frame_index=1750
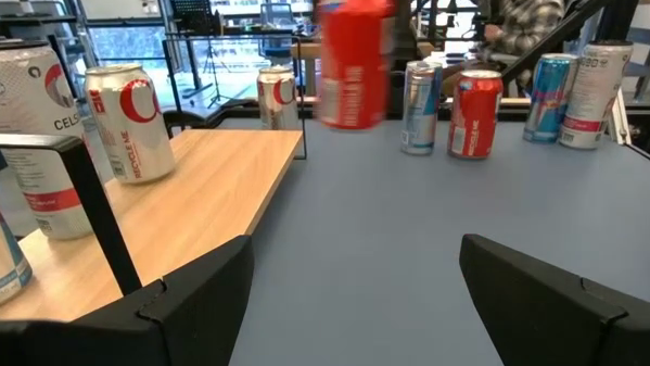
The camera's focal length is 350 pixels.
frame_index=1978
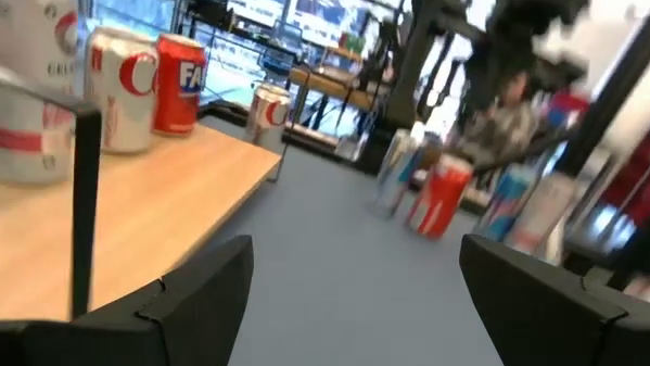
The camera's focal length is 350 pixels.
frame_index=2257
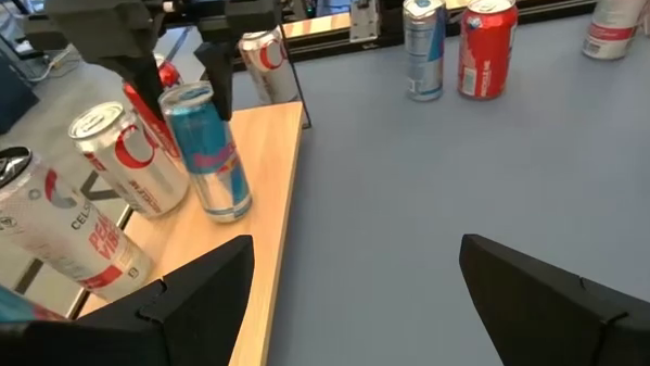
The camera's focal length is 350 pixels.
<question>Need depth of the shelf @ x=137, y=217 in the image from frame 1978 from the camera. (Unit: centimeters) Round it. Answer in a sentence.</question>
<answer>From where the picture was taken, the shelf @ x=137, y=217 in the image from frame 1978 is about 31 cm away.</answer>
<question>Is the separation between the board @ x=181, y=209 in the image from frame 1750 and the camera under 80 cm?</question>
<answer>yes</answer>
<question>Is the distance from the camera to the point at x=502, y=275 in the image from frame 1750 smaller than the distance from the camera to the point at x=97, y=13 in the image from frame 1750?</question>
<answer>yes</answer>
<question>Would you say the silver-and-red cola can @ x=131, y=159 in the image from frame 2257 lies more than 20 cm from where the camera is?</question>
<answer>yes</answer>
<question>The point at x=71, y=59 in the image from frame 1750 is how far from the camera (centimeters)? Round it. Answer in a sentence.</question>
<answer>Looking through the camera, the point at x=71, y=59 in the image from frame 1750 is about 369 cm away.</answer>
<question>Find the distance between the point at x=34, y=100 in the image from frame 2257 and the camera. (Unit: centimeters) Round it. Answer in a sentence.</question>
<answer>The distance between the lens and the point at x=34, y=100 in the image from frame 2257 is 262 cm.</answer>
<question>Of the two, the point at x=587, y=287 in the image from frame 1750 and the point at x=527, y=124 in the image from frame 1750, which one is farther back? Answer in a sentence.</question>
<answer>When the point at x=587, y=287 in the image from frame 1750 and the point at x=527, y=124 in the image from frame 1750 are compared by camera distance, the farther is the point at x=527, y=124 in the image from frame 1750.</answer>
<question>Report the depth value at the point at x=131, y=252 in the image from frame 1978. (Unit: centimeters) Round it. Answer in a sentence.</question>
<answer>The camera depth at the point at x=131, y=252 in the image from frame 1978 is 26 cm.</answer>
